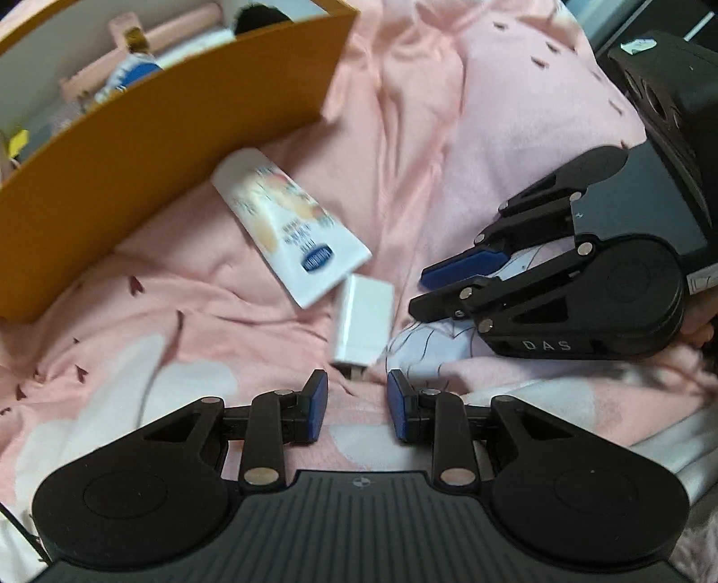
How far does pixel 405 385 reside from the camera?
0.396 ft

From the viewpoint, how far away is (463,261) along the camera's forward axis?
0.18 m

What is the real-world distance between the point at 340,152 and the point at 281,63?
0.302ft

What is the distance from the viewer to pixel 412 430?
0.10m

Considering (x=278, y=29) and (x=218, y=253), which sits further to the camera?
(x=218, y=253)

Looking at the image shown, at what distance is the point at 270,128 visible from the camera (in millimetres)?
198

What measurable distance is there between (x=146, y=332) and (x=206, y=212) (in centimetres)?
8.5

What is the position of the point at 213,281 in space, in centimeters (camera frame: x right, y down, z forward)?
(-9.2, -1.0, 19.6)

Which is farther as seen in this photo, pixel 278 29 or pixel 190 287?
pixel 190 287

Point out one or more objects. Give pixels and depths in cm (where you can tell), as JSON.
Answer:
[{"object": "white charger block", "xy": [363, 323]}, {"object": "orange box", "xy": [179, 117], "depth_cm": 12.8}, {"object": "pink holder", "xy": [153, 38]}, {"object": "white cream tube", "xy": [292, 224]}]

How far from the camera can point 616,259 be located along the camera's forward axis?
0.10m

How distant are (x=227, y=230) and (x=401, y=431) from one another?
0.535 feet

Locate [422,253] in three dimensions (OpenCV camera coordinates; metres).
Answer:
(0.040, -0.029, 0.214)

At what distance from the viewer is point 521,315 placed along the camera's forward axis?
13.0 centimetres

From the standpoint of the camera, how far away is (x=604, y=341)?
0.09m

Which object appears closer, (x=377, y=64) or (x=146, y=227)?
(x=146, y=227)

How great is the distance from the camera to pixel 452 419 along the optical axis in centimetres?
8.4
